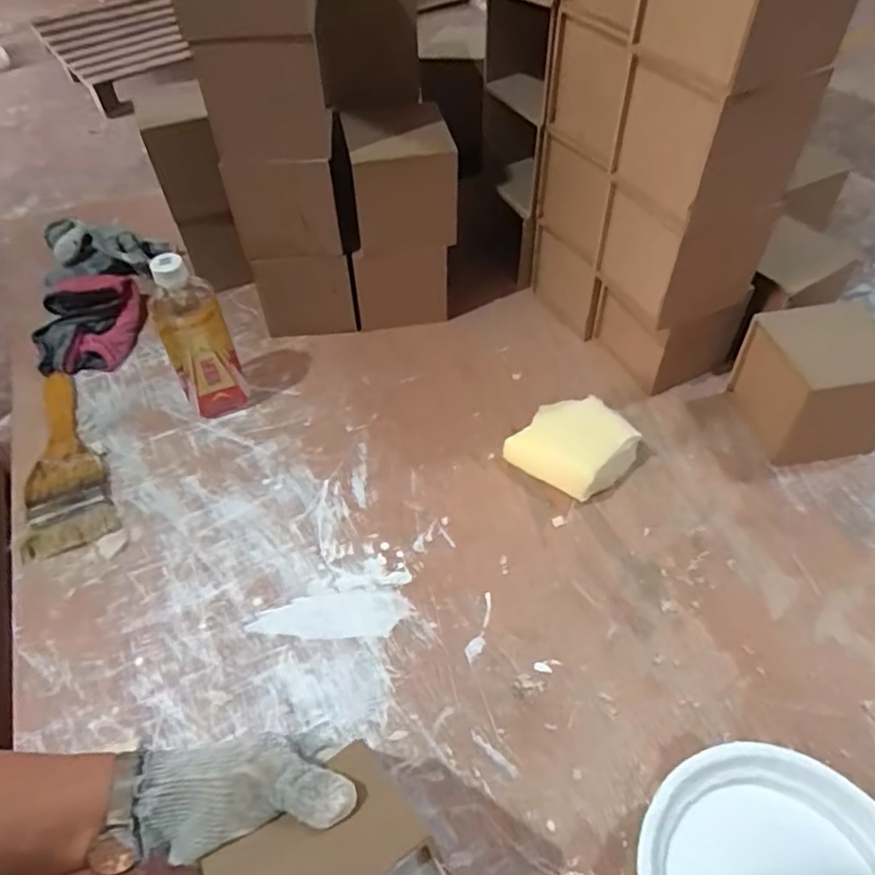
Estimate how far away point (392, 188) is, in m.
0.66
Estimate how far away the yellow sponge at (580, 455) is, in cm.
64.7
